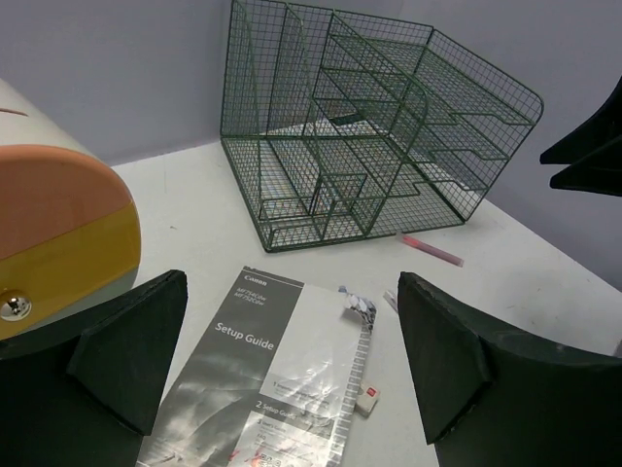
How far forward of the tool tip is the booklet, along the tool axis? Report lengths in cm.
Approx. 3.9 cm.
The booklet — left of the gripper or not?
Yes.
